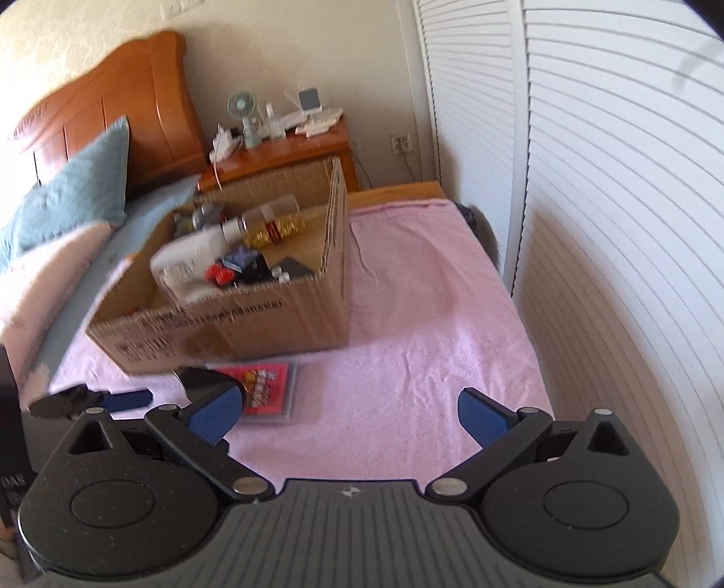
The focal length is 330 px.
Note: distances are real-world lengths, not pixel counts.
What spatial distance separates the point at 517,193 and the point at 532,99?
194 mm

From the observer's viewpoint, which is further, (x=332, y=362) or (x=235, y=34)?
(x=235, y=34)

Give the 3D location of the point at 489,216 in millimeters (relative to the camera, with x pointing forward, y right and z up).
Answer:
(840, 381, 256)

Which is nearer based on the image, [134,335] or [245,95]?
[134,335]

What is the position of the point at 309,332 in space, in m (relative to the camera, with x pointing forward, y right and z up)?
(0.258, -0.031, -0.017)

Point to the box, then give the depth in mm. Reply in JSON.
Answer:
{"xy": [235, 321], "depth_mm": 248}

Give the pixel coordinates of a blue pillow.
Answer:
[68,203]

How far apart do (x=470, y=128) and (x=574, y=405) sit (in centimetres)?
74.3

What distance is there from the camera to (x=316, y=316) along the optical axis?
246mm

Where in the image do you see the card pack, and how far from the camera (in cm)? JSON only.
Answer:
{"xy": [267, 391], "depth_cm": 25.2}

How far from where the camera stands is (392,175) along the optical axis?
134.7 centimetres

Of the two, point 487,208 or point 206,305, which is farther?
point 487,208

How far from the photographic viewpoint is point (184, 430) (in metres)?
0.07

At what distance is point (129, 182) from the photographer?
3.385ft

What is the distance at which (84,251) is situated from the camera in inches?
29.35

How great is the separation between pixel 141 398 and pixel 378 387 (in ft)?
0.69

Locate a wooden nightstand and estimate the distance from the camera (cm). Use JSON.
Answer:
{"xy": [289, 154], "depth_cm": 88.3}

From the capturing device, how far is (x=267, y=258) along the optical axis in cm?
37.1

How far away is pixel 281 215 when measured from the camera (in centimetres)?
36.9

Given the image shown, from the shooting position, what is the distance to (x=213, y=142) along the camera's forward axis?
99.0 centimetres

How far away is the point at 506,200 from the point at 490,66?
31.8 centimetres
